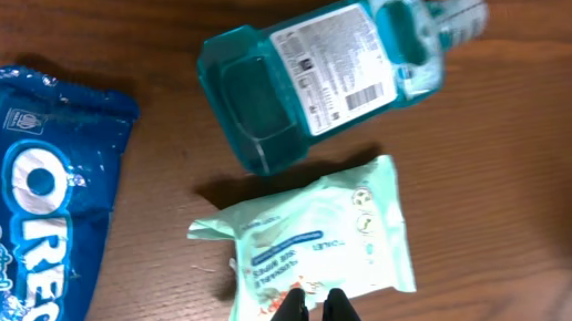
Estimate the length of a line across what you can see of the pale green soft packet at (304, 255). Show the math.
Real span: about 6.6 cm
Endpoints: (286, 192), (318, 301)
Span in pixels = sqrt((318 - 286)^2 + (301 - 192)^2) = 114 px
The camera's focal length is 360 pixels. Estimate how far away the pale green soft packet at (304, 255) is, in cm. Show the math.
Depth = focal length * real span / span in pixels = 360 * 6.6 / 114 = 20.8 cm
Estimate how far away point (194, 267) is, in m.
0.208
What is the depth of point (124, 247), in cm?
19.7
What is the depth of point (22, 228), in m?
0.154
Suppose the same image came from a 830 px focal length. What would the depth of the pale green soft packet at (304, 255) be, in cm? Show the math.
Depth = focal length * real span / span in pixels = 830 * 6.6 / 114 = 48.1 cm
